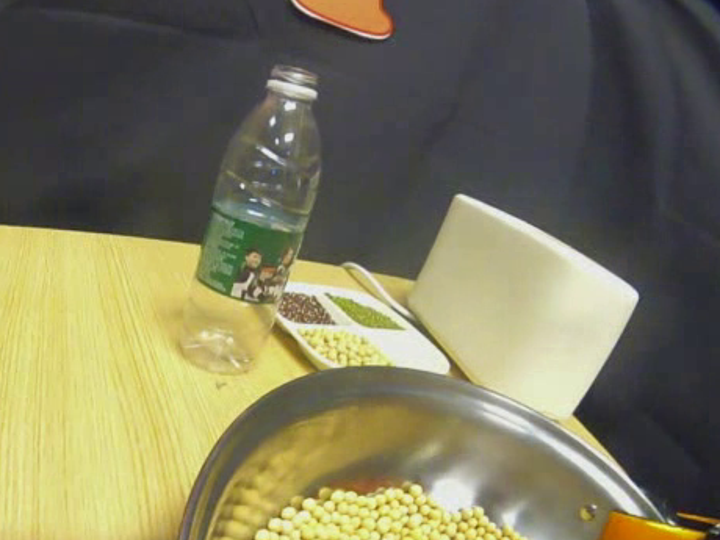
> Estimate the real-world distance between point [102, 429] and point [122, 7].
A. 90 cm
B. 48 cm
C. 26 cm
B.
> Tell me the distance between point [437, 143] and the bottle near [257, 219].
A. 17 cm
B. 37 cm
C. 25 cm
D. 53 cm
D.
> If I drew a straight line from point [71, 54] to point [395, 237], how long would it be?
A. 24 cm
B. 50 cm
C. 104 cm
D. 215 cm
B.
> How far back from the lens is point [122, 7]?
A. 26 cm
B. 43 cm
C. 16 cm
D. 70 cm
B.
